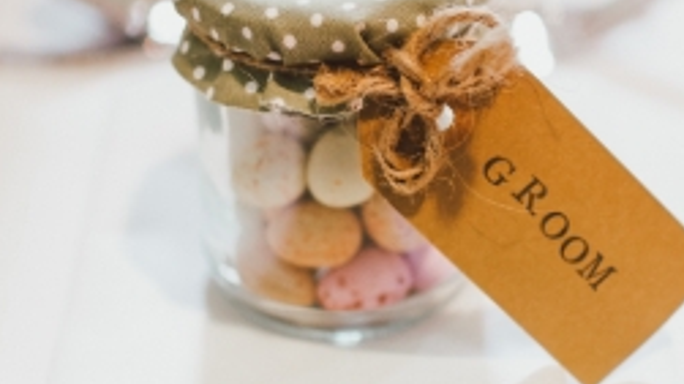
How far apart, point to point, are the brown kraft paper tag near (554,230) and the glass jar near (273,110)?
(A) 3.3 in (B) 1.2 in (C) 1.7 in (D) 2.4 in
(D)
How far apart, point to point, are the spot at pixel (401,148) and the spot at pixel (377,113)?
0.3 in
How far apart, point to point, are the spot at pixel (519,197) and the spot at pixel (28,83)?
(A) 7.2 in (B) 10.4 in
(A)
